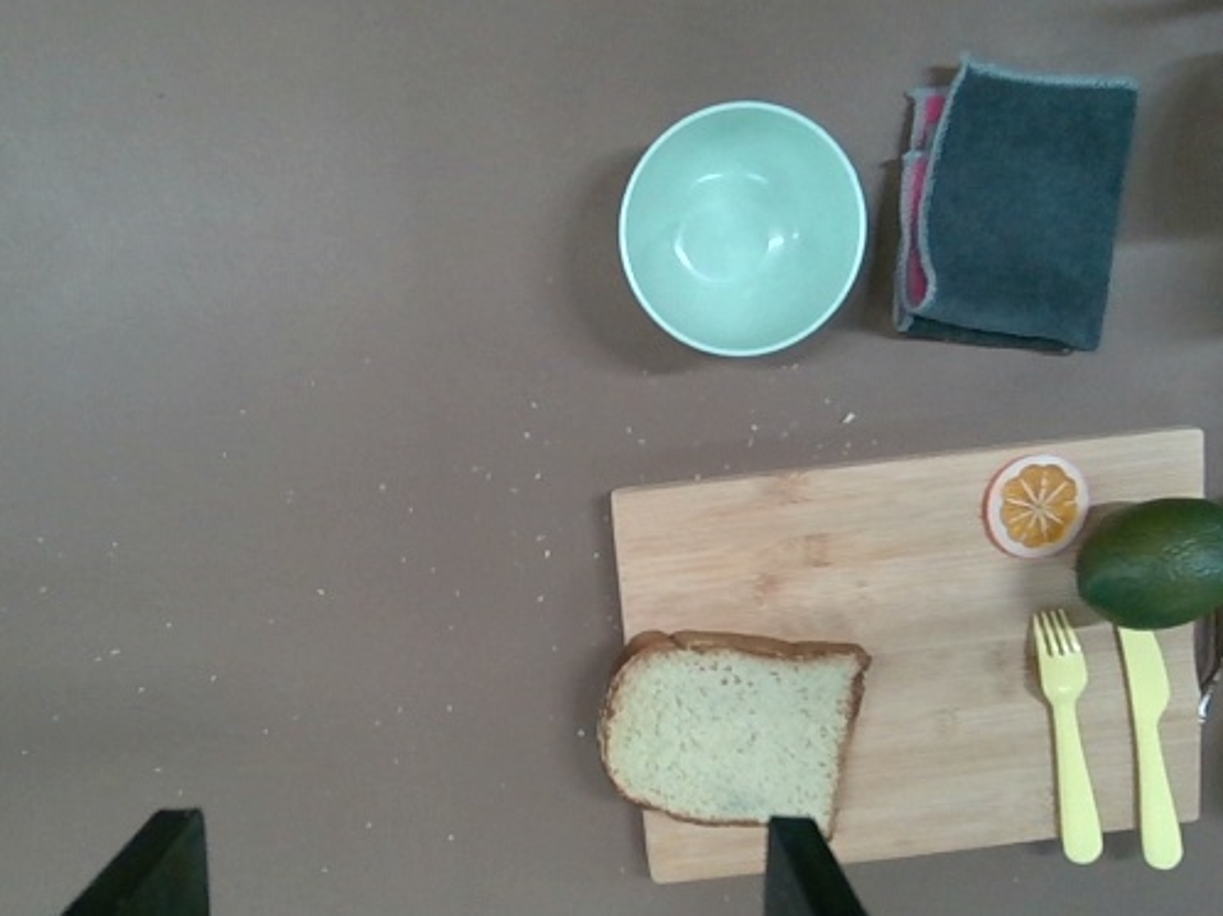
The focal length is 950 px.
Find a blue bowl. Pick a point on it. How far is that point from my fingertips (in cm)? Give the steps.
Where the fingertips would meet: at (496, 838), depth ≈ 16.4 cm
Blue bowl: at (740, 219), depth ≈ 49.6 cm
Ahead = object depth - fingertip depth = 49.6 - 16.4 = 33.2 cm
Right of the fingertips ≈ 10.6 cm
Down from the fingertips ≈ -20.2 cm
Total distance = √(ahead² + right² + down²) = √(33.2² + 10.6² + (-20.2)²) = 40.3 cm
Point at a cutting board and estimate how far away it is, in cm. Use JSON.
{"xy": [873, 556], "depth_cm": 53.1}
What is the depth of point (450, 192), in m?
0.508
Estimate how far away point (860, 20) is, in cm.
49.4
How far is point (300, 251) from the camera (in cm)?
51.3
